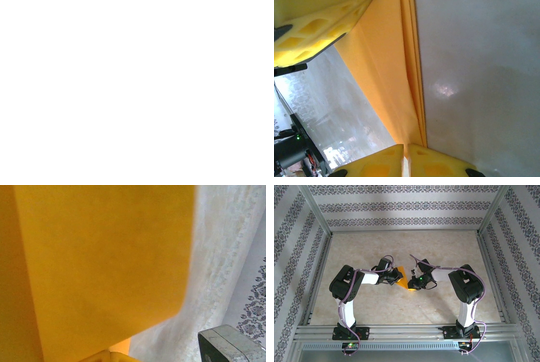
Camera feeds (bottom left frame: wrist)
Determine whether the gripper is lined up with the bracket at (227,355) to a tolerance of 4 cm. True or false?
false
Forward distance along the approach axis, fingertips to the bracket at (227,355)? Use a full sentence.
Measured along the approach axis, the fingertips are short of the bracket at (227,355) by 1.5 cm.
